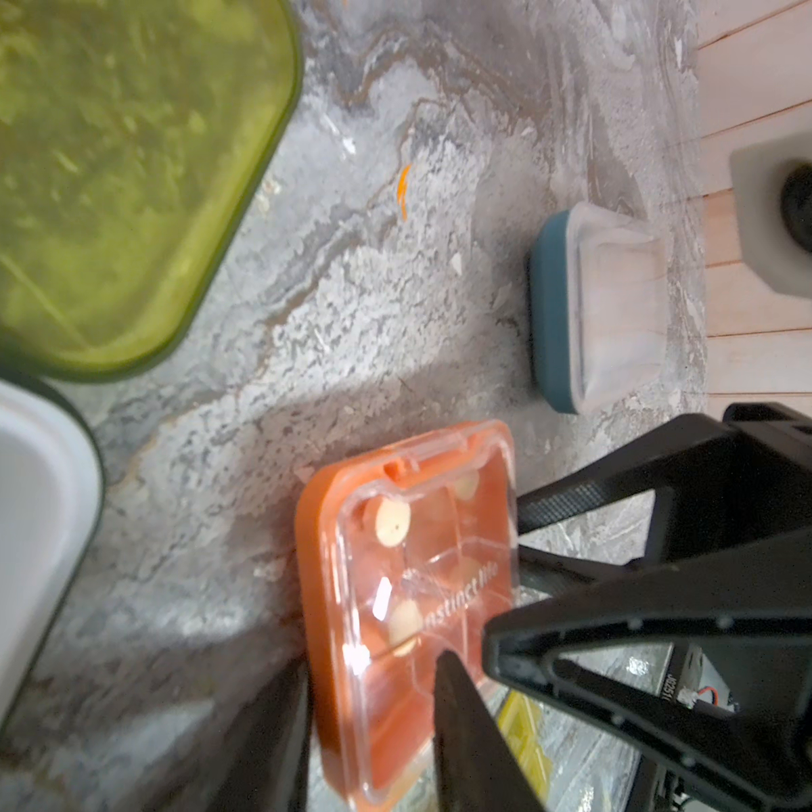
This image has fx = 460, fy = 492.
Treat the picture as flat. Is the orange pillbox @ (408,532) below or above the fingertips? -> above
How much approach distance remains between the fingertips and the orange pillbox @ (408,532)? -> approx. 0.7 in
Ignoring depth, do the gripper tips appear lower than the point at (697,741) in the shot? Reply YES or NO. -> NO
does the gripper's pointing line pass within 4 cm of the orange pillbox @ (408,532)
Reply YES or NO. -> YES
